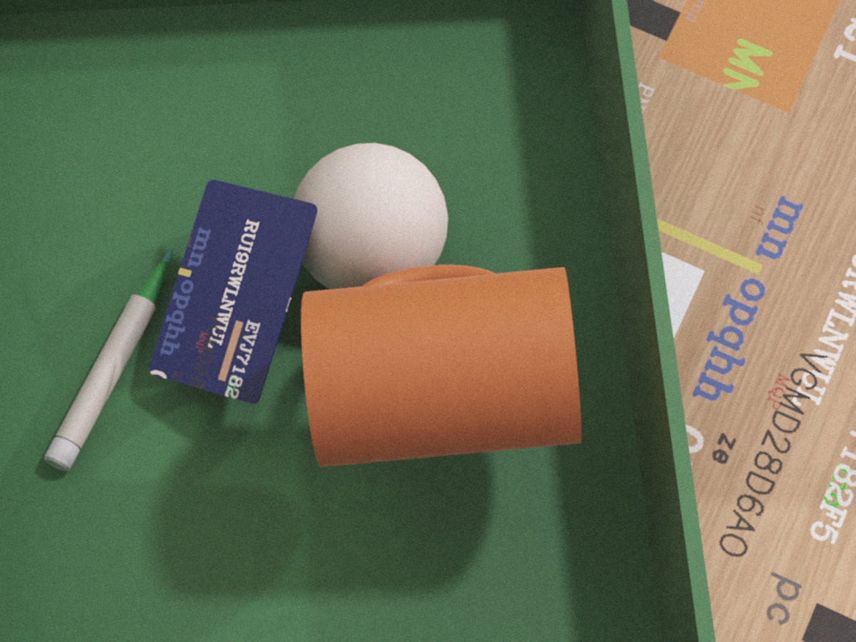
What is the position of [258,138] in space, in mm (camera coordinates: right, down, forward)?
(-76, -83, 853)

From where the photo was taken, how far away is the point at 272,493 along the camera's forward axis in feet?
2.590

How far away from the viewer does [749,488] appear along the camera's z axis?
31.60 inches

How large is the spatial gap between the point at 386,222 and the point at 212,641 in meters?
0.184

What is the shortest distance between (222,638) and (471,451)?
0.449ft

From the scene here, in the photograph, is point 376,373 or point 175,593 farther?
point 175,593

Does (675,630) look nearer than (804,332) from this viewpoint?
Yes

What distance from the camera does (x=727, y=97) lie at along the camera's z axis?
2.870 feet

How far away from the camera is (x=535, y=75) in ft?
2.858

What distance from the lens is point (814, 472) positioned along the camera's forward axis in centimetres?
80.7

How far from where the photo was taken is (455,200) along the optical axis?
33.27 inches

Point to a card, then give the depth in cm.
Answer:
(233, 290), 78.3 cm

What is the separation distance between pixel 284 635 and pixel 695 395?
205mm

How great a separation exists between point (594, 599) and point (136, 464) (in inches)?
7.83

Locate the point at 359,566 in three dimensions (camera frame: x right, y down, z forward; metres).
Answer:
(-0.028, 0.101, 0.779)

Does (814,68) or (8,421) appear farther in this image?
(814,68)

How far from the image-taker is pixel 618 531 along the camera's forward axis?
790mm

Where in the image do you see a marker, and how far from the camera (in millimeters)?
[106,371], 795 millimeters

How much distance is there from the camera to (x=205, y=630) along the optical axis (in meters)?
0.766
